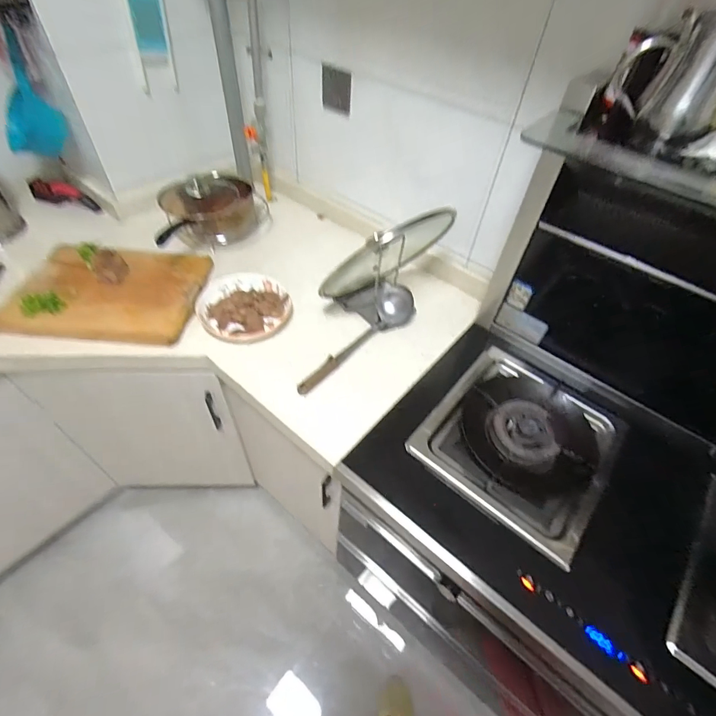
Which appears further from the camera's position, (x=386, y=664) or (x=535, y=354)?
(x=386, y=664)

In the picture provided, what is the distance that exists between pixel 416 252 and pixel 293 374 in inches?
15.24

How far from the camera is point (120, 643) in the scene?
1.168m

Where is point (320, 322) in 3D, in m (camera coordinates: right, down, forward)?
(-0.086, -0.082, 0.894)

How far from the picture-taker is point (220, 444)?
1.162 meters

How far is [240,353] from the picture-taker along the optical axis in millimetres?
832

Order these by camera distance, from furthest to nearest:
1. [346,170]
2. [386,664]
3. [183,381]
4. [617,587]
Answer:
1. [386,664]
2. [346,170]
3. [183,381]
4. [617,587]

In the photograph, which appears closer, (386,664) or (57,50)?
(57,50)

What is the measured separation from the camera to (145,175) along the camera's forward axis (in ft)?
3.616

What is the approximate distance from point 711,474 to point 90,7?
61.76 inches

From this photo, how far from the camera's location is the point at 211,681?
3.678 feet

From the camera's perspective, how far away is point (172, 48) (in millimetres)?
1002

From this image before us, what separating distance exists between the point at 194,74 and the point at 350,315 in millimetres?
813

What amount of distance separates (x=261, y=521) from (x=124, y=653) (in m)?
0.510

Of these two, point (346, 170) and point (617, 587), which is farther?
point (346, 170)

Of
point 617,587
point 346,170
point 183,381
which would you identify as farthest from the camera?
point 346,170

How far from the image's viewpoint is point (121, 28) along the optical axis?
902 millimetres

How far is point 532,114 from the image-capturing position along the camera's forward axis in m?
0.701

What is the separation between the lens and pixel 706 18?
0.466 m

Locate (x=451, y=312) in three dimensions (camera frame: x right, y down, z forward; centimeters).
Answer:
(22.8, -11.1, 96.0)

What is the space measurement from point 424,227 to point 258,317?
40.6cm

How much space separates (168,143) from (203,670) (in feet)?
4.964

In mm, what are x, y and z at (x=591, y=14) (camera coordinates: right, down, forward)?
(338, -496, 567)
